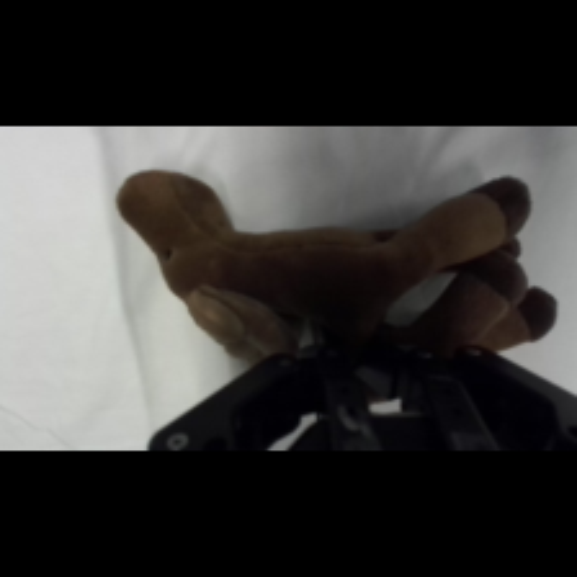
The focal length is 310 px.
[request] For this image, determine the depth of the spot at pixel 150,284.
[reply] 202 millimeters.
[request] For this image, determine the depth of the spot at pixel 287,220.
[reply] 187 millimeters.
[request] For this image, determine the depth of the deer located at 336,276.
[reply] 124 millimeters.
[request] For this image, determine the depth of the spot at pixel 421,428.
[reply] 84 millimeters.
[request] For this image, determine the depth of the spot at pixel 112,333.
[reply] 213 millimeters.
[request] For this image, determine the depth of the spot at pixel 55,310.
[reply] 210 millimeters.
